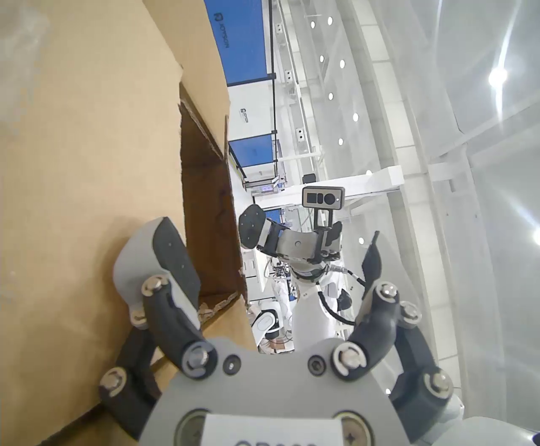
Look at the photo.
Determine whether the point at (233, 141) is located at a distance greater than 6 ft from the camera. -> Yes
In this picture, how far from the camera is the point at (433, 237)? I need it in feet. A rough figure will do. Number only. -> 13
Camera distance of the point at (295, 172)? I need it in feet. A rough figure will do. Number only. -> 19
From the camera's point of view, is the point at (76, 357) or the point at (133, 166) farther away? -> point at (133, 166)
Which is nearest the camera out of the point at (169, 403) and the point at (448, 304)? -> point at (169, 403)
